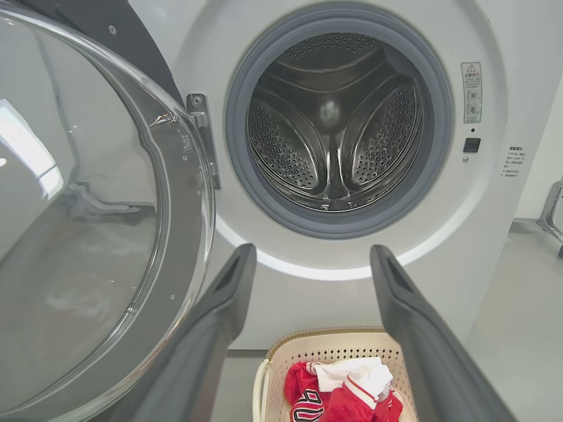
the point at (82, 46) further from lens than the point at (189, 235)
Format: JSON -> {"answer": false}
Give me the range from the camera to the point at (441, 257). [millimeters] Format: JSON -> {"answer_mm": 453}
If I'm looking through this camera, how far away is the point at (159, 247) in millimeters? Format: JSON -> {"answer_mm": 325}
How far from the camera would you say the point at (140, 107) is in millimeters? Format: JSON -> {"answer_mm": 262}
